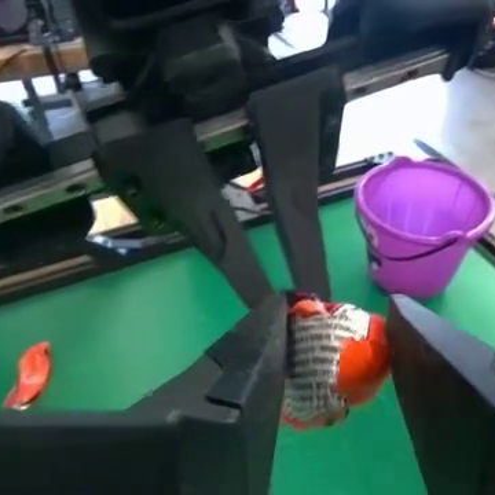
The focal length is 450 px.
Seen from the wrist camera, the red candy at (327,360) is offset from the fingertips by 6 mm left.
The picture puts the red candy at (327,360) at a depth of 102 mm.
